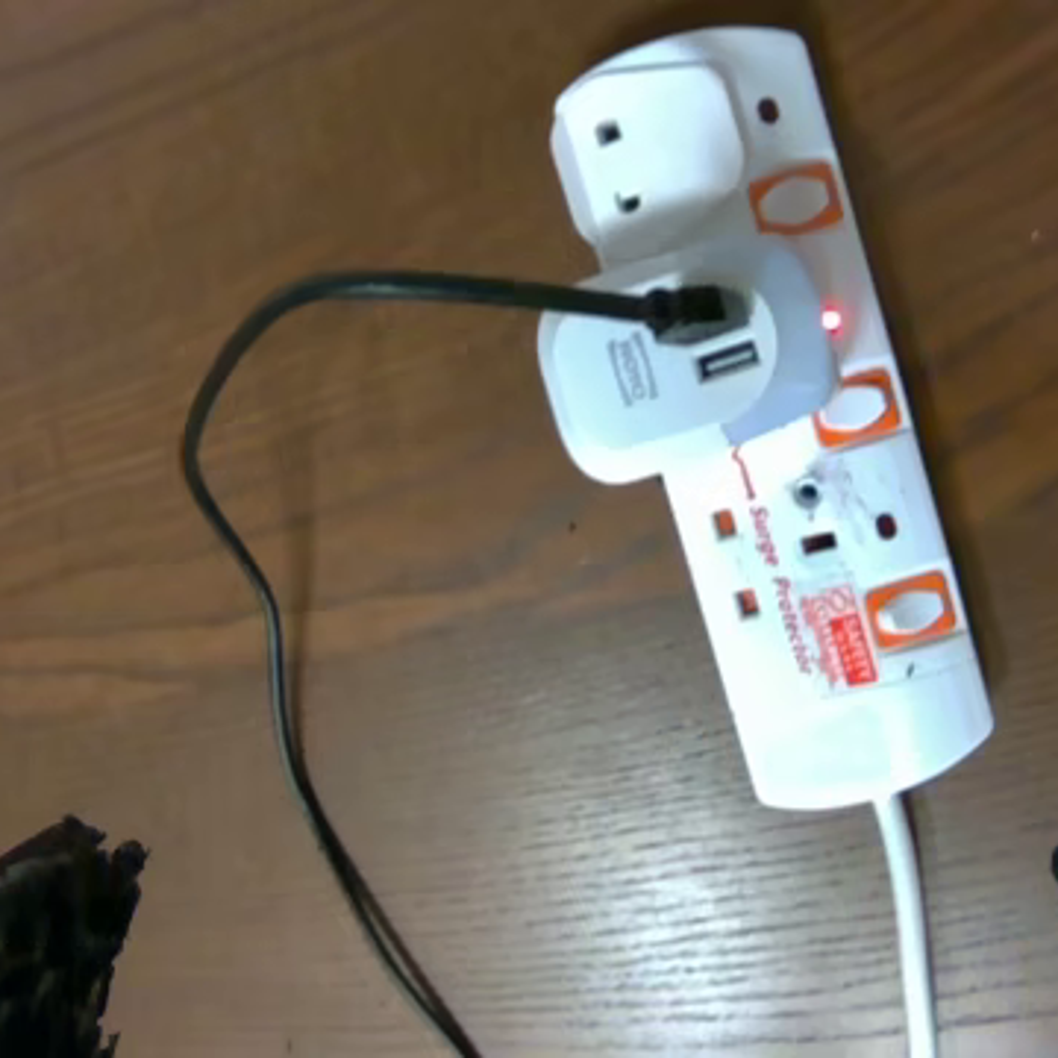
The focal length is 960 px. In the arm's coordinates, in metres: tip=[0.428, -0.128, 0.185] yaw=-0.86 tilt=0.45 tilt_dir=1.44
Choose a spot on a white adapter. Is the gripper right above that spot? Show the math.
White adapter: pixel (695, 148)
Where the gripper would land: (750, 596)
Error right in the image ≈ -0.015 m
Error up in the image ≈ 0.114 m
Image right, in the arm's axes = (cos(yaw), sin(yaw)) = (cos(-0.86), sin(-0.86)) = (0.652, -0.758)
Image up, in the arm's axes = (-sin(yaw), cos(yaw)) = (0.758, 0.652)
Move = error right × image right + error up × image up = -0.015 × (0.652, -0.758) + 0.114 × (0.758, 0.652) = (0.077, 0.086) m
Goal = tip + move = (0.428, -0.128) + (0.077, 0.086) = (0.505, -0.042) m
Distance to move = √(0.077² + 0.086²) = 0.115 m
Lined up (within 0.02 m)? 0.115 ≥ 0.02, so no
